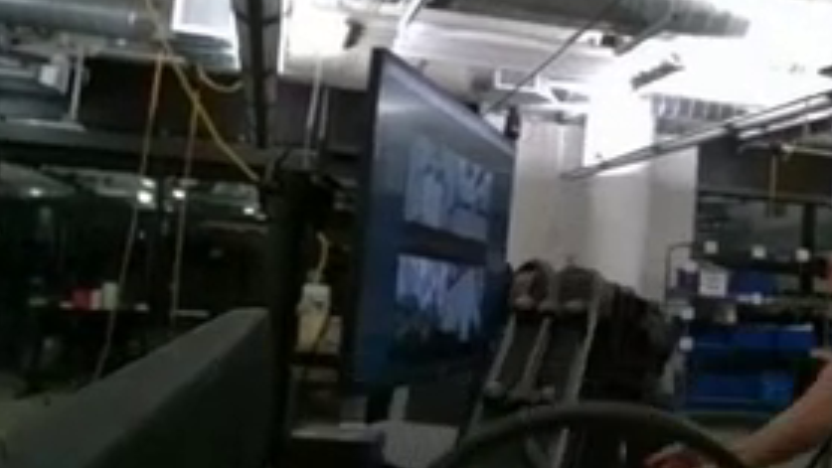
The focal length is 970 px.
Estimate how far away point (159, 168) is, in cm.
596.5
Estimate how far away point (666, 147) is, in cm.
567.8
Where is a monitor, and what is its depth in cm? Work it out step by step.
Location: (436, 156)
Opposite edges: (419, 379), (447, 95)
Size in the image = sqrt((447 - 419)^2 + (379 - 95)^2) = 285 px
Real size: about 41.3 cm
Distance from the camera = focal length * real size / size in the image = 970 * 41.3 / 285 = 140.6 cm
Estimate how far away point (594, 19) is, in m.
4.84
